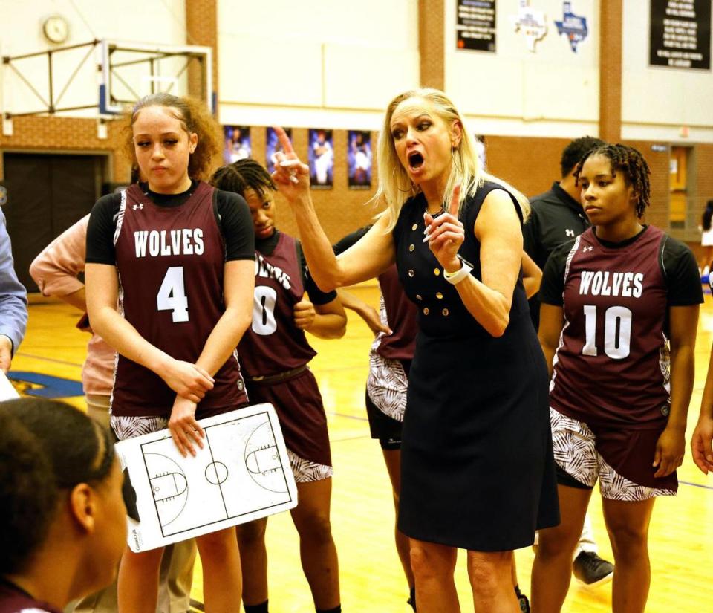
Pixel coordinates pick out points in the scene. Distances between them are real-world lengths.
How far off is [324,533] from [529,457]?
1.03 m

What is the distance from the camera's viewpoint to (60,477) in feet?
4.32

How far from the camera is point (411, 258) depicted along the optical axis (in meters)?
2.80

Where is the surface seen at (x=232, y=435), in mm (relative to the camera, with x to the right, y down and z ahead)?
(-376, 391, 3045)

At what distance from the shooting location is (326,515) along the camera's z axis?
352 cm

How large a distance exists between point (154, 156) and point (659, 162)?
22.1 m

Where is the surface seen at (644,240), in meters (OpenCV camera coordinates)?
(0.95, -0.22, 3.33)

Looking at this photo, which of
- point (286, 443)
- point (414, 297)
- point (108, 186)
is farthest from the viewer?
point (108, 186)

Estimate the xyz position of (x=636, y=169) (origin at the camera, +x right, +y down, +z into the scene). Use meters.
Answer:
(0.96, -0.47, 3.43)

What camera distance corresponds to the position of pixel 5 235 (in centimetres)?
293

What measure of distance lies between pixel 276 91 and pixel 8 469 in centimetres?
1792

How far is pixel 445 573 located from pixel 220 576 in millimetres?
712

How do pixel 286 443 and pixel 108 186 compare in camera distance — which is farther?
pixel 108 186

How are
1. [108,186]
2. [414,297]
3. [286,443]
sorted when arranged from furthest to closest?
[108,186] → [286,443] → [414,297]

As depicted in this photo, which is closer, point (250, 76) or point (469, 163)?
point (469, 163)

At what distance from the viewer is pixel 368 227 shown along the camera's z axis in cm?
390

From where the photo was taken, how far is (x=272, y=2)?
18484 mm

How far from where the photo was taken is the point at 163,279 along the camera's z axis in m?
2.96

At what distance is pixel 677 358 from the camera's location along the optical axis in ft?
10.6

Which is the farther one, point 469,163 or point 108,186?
point 108,186

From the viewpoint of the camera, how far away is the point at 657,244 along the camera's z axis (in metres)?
3.30

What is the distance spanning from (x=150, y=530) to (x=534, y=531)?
42.9 inches

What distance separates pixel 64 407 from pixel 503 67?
68.1 ft
